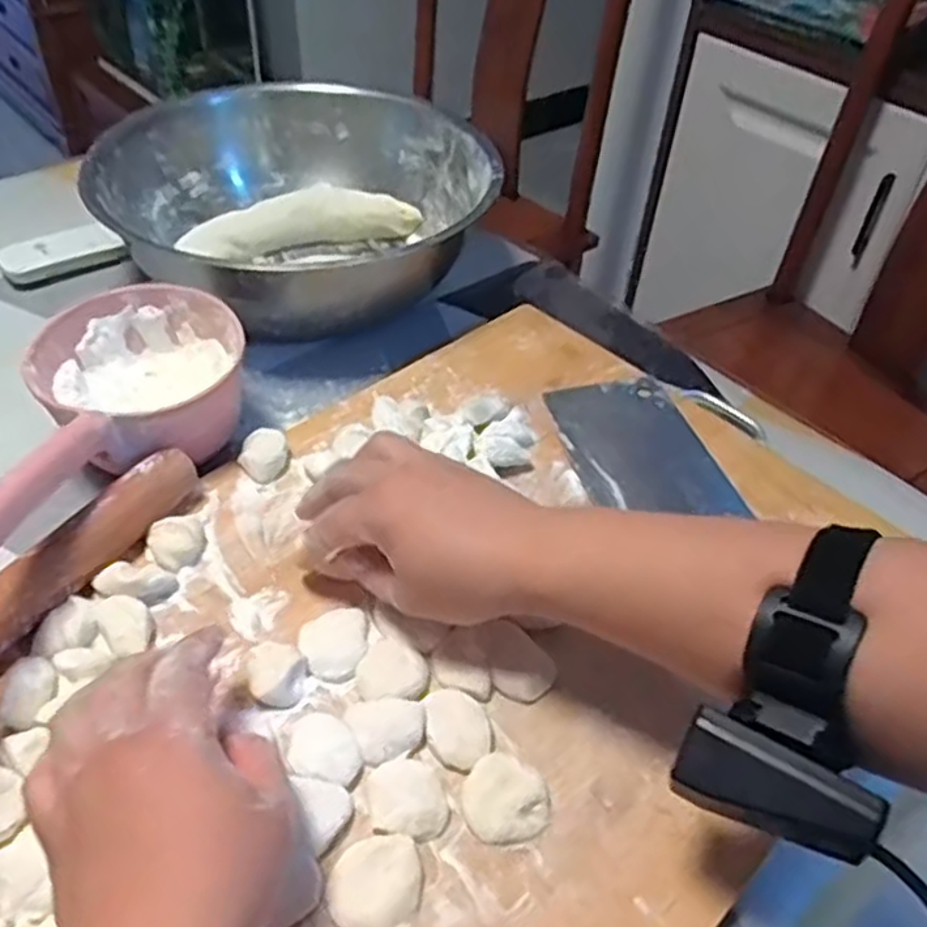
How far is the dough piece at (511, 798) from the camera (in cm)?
36.7
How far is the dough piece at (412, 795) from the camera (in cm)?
36.3
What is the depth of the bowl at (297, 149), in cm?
68.4
